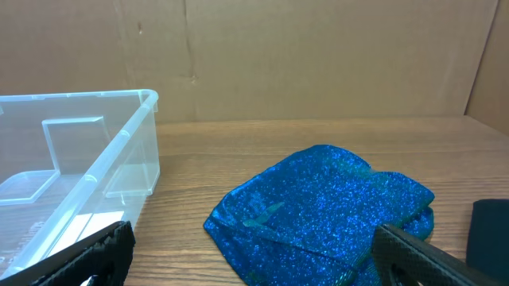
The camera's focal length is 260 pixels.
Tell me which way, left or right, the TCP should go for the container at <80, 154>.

left

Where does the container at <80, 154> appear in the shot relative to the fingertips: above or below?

above

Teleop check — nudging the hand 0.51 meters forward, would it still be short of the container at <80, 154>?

no

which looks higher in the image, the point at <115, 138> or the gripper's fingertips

the point at <115, 138>

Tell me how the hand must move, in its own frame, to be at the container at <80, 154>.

0.284 meters left / 0.122 meters down / 0.300 meters forward

